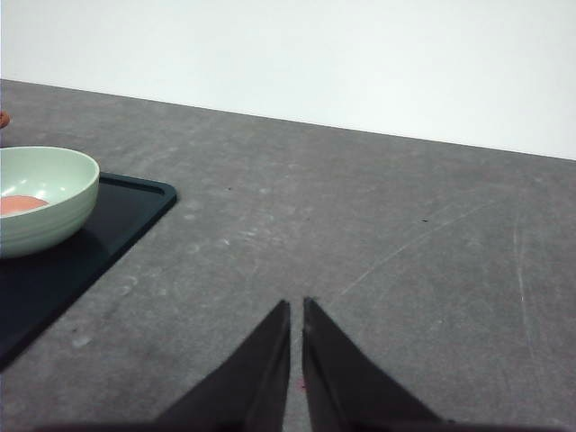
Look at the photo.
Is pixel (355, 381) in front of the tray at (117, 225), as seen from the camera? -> yes
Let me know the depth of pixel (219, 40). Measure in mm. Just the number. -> 680
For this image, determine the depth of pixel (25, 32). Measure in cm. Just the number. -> 73.3
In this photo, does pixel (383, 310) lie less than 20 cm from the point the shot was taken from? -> no
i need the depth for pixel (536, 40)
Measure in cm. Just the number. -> 59.7
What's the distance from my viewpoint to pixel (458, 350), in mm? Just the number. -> 292
